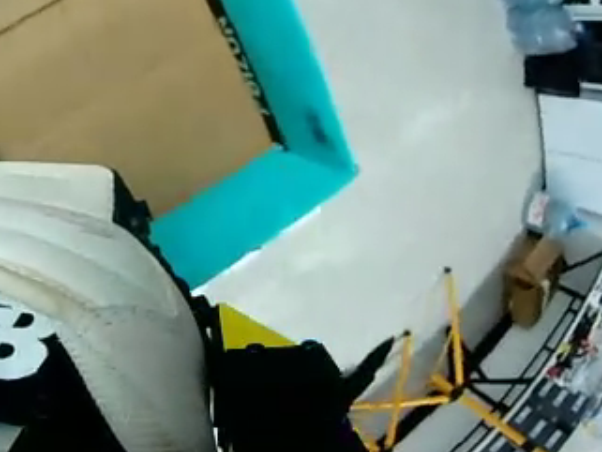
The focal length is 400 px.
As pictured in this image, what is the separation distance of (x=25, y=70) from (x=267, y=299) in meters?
1.329

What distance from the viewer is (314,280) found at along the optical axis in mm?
1629

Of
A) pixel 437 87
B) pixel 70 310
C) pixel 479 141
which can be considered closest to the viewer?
pixel 70 310

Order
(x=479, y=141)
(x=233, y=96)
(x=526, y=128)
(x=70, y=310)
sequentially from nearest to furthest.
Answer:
(x=70, y=310), (x=233, y=96), (x=479, y=141), (x=526, y=128)

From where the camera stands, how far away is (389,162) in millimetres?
1646

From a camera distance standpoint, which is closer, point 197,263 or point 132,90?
point 197,263

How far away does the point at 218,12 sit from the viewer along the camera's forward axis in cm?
35.0

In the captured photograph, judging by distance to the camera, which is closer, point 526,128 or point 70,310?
point 70,310

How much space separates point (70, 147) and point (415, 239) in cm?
175.1

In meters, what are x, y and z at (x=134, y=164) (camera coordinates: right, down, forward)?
(-0.169, -0.062, 0.376)

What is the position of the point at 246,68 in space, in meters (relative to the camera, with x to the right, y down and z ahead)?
(-0.052, -0.162, 0.386)

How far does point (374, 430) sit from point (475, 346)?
3.283 feet

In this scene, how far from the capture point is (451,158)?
1.874m

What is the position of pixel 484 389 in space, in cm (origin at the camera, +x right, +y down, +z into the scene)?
(130.5, 111.6, 234.2)

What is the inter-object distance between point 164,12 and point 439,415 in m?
2.750

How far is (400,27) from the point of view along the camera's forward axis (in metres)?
1.484

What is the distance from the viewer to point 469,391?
7.687ft

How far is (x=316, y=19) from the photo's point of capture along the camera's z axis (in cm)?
127.3

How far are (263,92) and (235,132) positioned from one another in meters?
0.058

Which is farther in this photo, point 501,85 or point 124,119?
point 501,85

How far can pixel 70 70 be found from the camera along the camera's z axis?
312mm

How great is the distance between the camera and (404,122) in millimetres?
1633

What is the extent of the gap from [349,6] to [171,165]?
4.073ft
